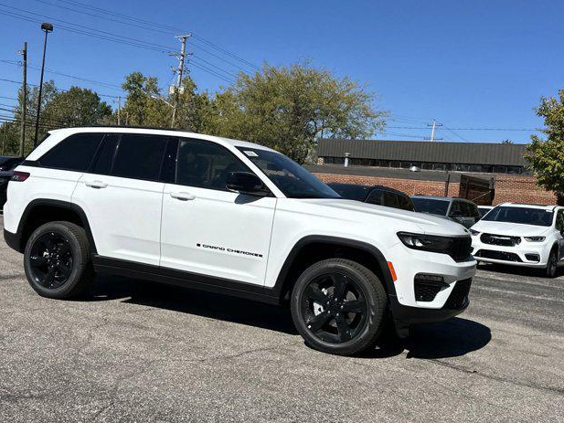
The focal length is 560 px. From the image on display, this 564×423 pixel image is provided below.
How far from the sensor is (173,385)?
3.71 metres

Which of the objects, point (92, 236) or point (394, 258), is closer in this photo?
point (394, 258)

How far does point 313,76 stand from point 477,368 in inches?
1877

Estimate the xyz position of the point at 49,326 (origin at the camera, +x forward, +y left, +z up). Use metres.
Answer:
(4.86, 2.02, -1.00)

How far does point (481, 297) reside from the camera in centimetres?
832

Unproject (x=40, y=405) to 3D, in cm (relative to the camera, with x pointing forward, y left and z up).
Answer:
(325, 141, -113)

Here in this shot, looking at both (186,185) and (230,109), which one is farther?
(230,109)

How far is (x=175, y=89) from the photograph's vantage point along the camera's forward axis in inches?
1869

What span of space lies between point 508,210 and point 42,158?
35.9ft

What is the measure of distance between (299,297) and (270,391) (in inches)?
46.6

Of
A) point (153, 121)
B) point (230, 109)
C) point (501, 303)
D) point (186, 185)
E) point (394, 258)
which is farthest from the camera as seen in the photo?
point (153, 121)

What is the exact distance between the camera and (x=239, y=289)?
4981 mm

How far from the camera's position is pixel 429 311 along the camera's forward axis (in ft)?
14.8

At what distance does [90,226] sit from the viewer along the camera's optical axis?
18.6ft

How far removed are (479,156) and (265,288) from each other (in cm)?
4779

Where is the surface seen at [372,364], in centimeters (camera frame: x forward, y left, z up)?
(451, -73, -124)

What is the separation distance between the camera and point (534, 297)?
8880mm

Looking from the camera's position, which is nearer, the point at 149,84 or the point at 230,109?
the point at 230,109

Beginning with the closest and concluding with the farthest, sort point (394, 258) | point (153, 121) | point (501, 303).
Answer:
point (394, 258) < point (501, 303) < point (153, 121)

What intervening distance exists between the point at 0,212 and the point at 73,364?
48.2 feet

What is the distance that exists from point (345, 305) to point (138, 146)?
268 centimetres

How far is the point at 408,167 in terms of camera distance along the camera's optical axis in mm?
52568

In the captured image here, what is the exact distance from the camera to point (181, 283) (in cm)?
524
